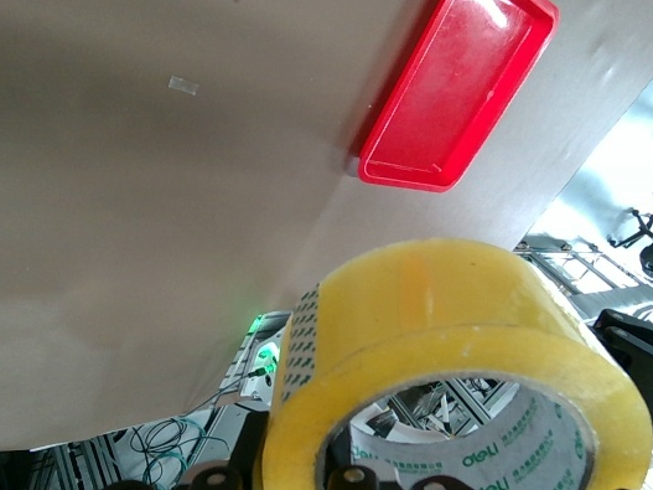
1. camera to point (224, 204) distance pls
26.2 in
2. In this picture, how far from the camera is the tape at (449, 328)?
4.4 in
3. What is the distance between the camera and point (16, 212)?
19.9 in
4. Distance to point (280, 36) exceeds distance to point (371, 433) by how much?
14.1 in
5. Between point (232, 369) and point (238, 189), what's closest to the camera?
point (238, 189)
